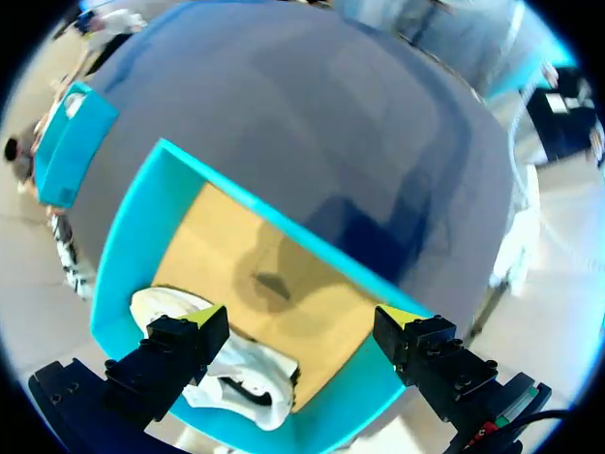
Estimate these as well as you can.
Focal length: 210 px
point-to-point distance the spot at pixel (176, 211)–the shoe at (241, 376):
9.6 inches
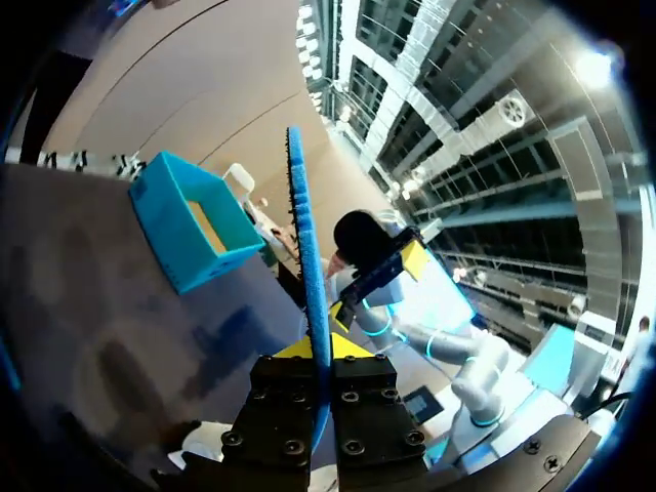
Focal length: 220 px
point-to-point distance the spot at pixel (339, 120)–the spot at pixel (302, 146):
178.5 inches
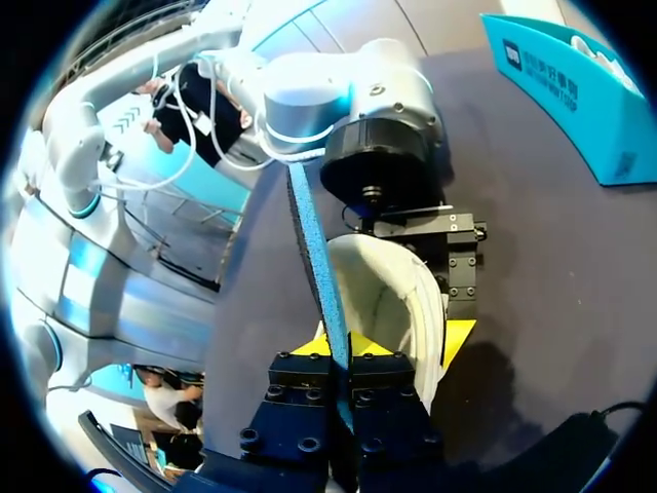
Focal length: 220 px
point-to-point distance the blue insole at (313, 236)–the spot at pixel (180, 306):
27.6 inches
